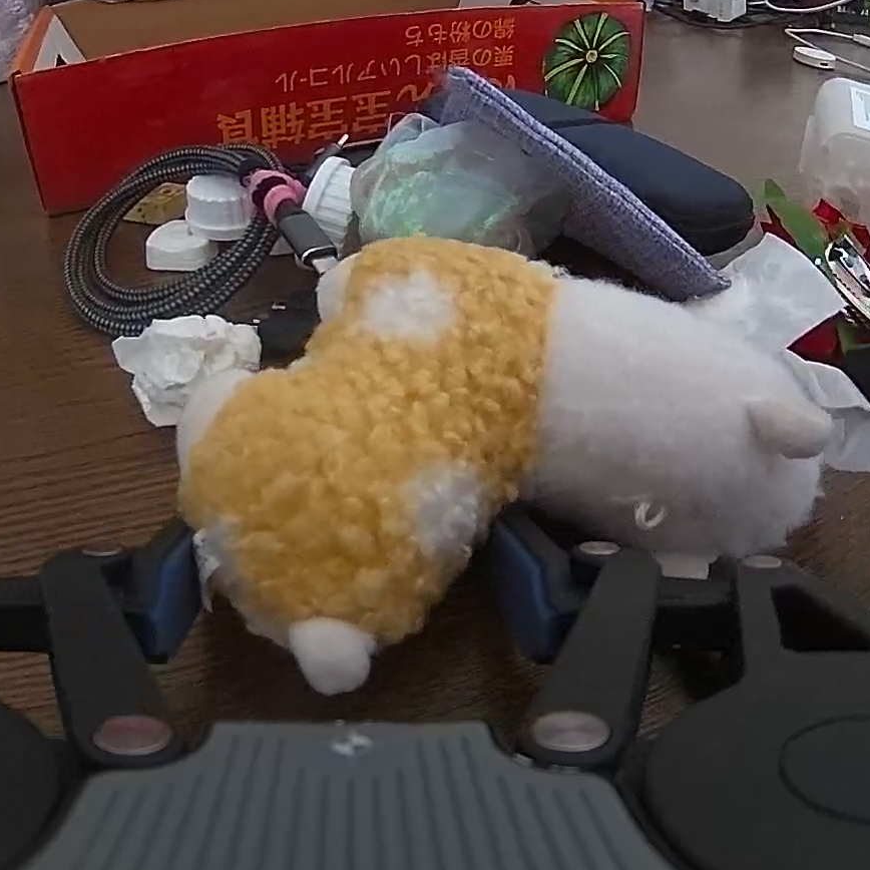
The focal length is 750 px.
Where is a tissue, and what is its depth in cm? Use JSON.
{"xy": [178, 354], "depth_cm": 20.4}
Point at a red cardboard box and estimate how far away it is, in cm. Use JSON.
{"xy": [290, 60], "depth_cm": 32.2}
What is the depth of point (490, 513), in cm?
12.6
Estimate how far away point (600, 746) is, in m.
0.058
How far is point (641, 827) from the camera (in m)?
0.048
